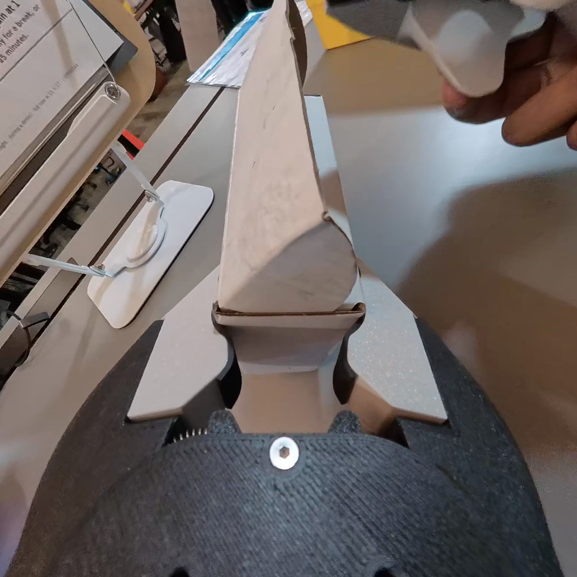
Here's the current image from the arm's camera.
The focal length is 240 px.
Which is farther away in this picture, the white handle at x=462, y=44 or the spot at x=494, y=101? Answer in a sentence.

The spot at x=494, y=101 lies farther out.

Which is farther away in this picture, the white mailer box at x=275, y=175 or the blue-and-white packet at x=231, y=59? Answer in a sentence.

The blue-and-white packet lies farther out.

Which is farther away in this picture, the spot at x=240, y=239 or the spot at x=309, y=423? Answer in a sentence.

The spot at x=309, y=423 lies farther out.

Which is farther away in this picture, the spot at x=307, y=209 or the spot at x=257, y=335? Answer in a sentence.

The spot at x=257, y=335 lies farther out.

